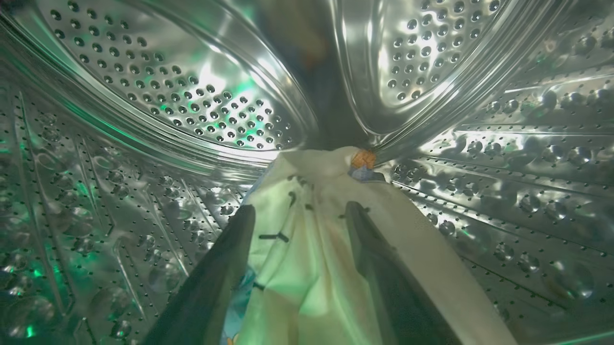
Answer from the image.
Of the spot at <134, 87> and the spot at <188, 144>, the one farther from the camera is the spot at <188, 144>.
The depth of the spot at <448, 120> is 242 mm.
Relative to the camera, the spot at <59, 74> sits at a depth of 211 mm.
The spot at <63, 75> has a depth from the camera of 213 mm.
